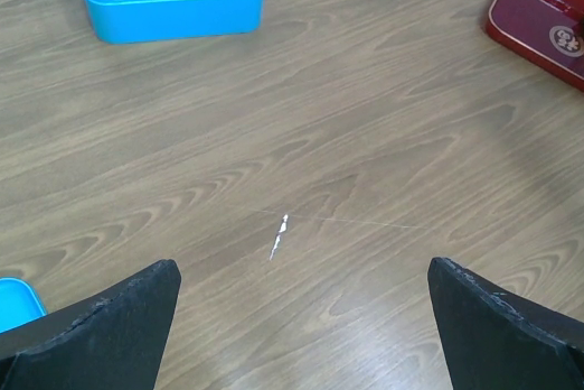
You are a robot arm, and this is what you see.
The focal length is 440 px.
Q: If this picture were rotated 90 degrees counterclockwise, which of the blue lid located at 3,304 or the small white scrap located at 284,222 would be further left?
A: The small white scrap
Q: In standard image coordinates, where y grows downward, which of the small white scrap located at 284,222 or the blue lid located at 3,304 has the larger y value?
A: The blue lid
Q: If the box drawn around the small white scrap located at 284,222 is expanded until it covers the blue lid located at 3,304 too, which vertical edge of the box stays where it was, the right or left one?
A: Right
Q: Poking the blue lid located at 3,304 so it moves away from the image's vertical centre line: left or right side?
A: Right
